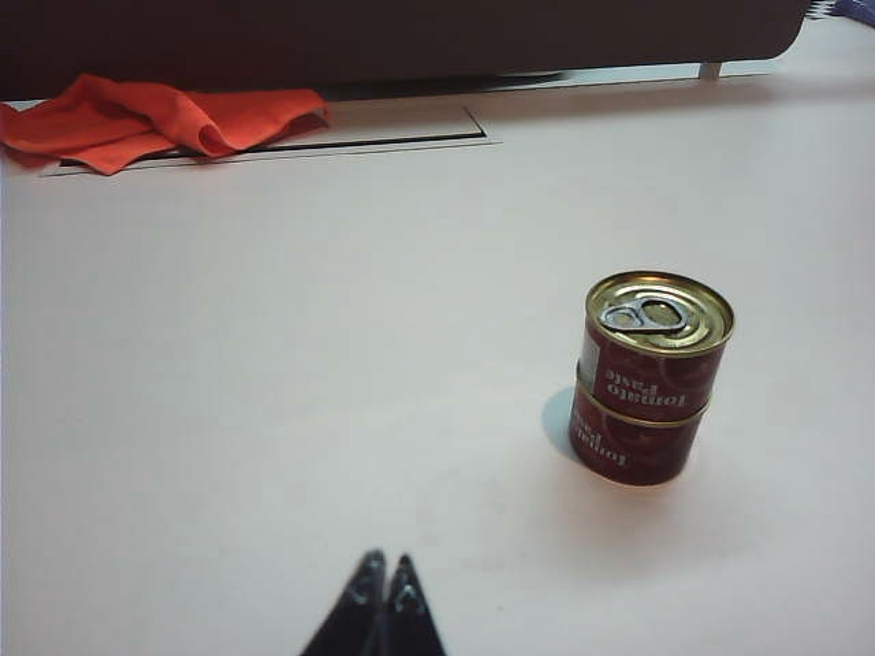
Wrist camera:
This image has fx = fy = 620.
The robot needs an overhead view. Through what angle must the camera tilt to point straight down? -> around 53°
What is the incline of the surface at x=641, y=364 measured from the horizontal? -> around 90°
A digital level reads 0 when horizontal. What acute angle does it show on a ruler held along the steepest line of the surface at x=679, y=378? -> around 89°
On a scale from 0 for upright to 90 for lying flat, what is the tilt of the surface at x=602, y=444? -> around 3°
